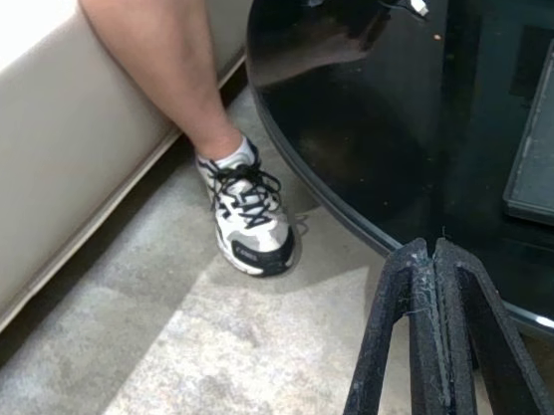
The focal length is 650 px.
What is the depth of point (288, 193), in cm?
117.2
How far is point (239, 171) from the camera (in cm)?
99.4
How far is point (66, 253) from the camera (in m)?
0.941
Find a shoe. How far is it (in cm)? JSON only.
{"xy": [249, 219], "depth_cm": 98.4}
